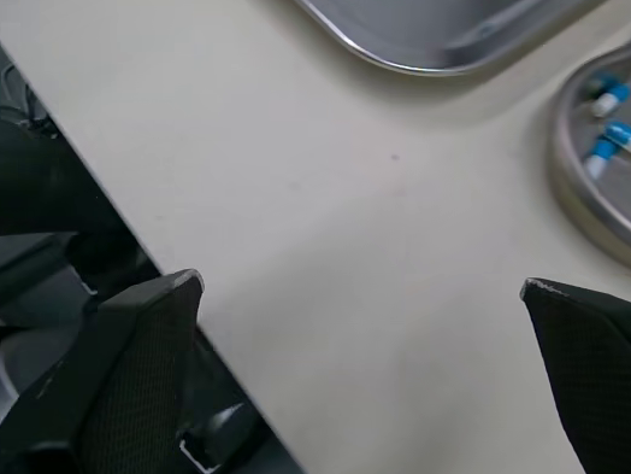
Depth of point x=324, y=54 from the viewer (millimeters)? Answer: That's 216 millimeters.
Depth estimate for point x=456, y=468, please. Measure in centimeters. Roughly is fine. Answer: Maybe 14 centimeters.
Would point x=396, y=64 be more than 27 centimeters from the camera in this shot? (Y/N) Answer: N.
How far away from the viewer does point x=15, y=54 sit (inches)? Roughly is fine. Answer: Somewhere near 9 inches.
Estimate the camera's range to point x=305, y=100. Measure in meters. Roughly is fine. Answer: Approximately 0.21 meters.
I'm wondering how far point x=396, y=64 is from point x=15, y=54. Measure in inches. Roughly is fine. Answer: Estimated: 7 inches.
